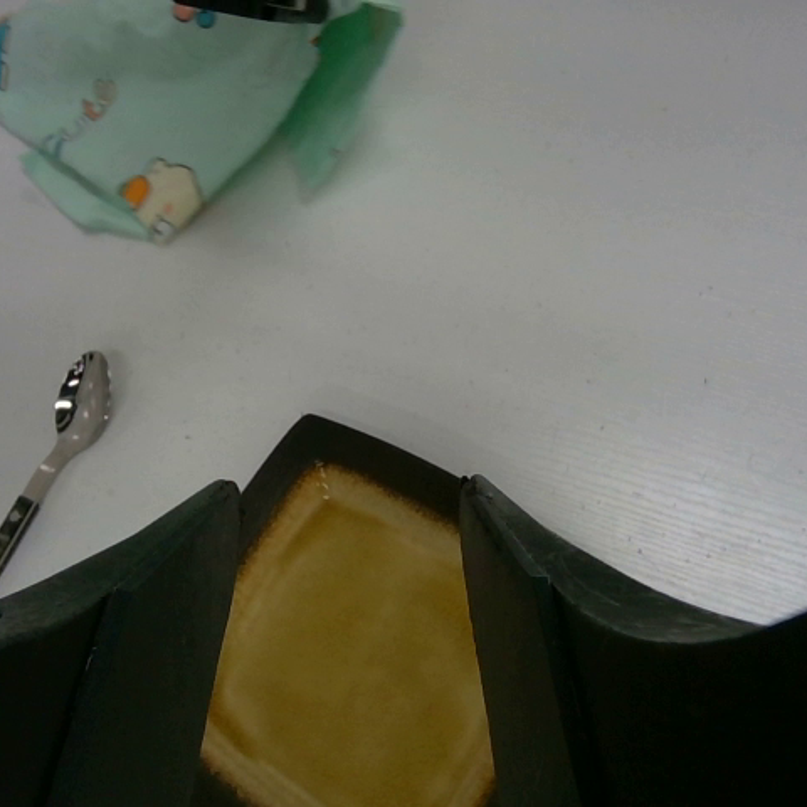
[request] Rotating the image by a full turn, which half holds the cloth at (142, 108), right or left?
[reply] left
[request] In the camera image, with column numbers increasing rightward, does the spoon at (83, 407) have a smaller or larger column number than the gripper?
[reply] smaller
